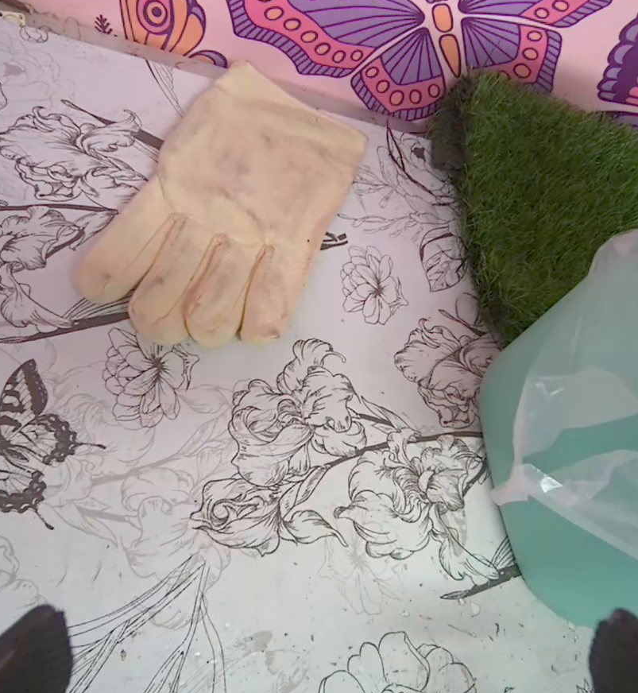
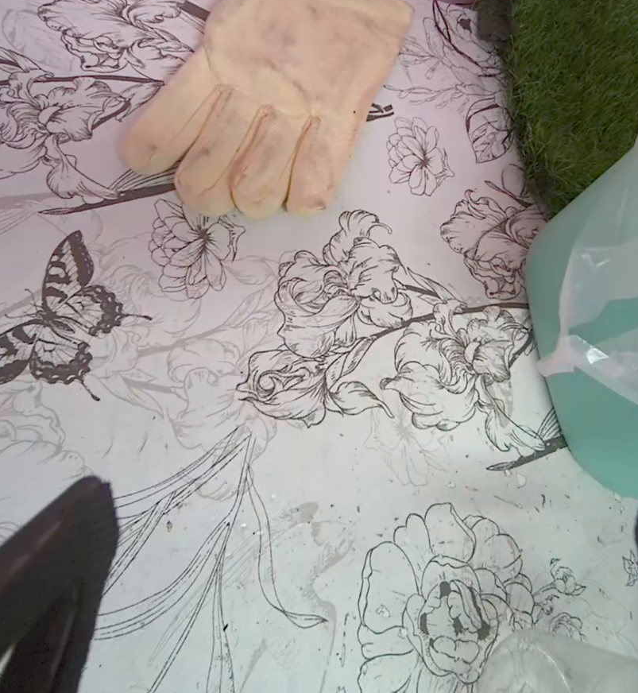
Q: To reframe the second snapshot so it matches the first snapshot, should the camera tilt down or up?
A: Up
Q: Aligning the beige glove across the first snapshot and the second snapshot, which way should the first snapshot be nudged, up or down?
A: Up
